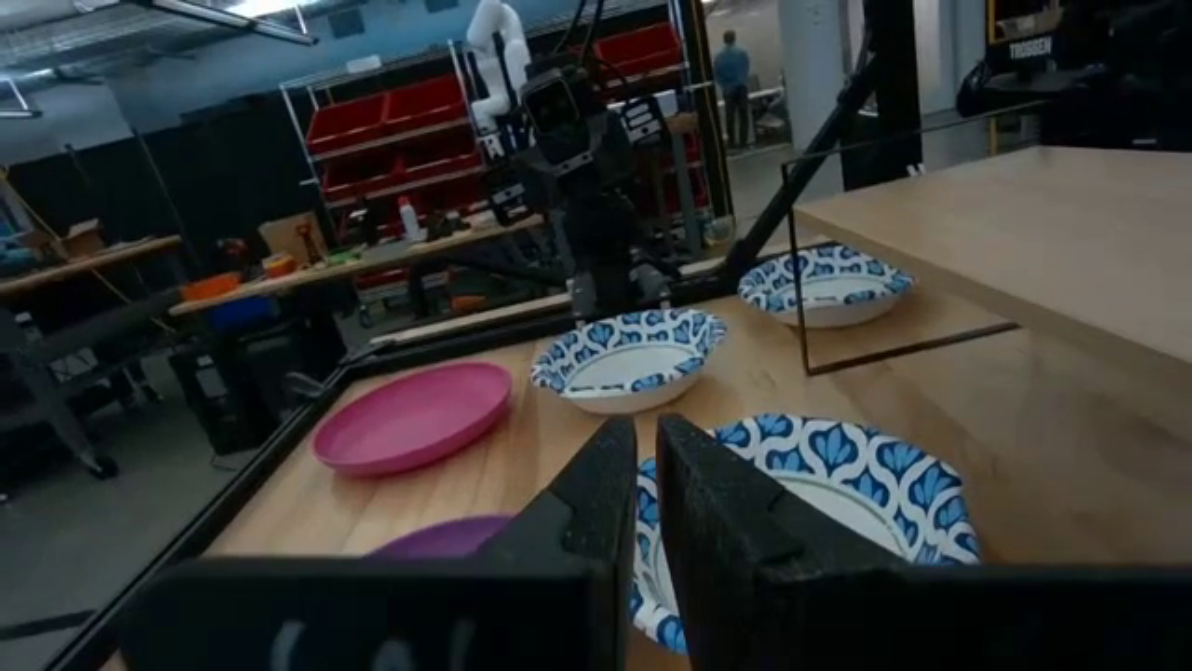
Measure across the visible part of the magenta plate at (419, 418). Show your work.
Actual span ≈ 18.6 cm
Edge pixels: (315, 454), (509, 389)
Span in the image = √((509 - 315)² + (454 - 389)²) = 205 px
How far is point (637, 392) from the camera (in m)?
0.501
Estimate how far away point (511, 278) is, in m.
2.603
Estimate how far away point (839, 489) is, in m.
0.359
